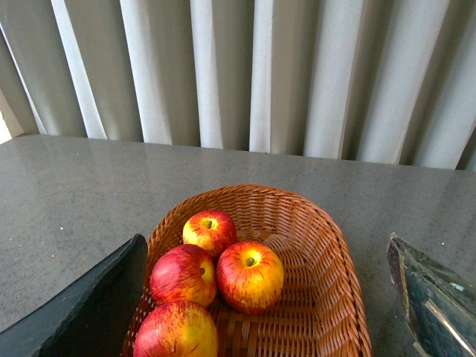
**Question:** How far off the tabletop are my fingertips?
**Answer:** approx. 247mm

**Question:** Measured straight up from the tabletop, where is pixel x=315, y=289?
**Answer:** approx. 24mm

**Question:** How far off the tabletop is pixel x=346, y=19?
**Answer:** approx. 285mm

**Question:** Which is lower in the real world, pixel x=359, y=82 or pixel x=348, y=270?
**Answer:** pixel x=348, y=270

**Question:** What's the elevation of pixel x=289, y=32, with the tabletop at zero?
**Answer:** approx. 262mm

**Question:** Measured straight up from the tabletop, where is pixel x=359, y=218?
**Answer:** approx. 0mm

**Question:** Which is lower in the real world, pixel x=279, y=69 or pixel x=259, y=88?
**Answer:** pixel x=259, y=88

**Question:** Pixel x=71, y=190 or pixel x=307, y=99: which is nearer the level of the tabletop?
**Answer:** pixel x=71, y=190

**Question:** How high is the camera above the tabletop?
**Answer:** approx. 319mm

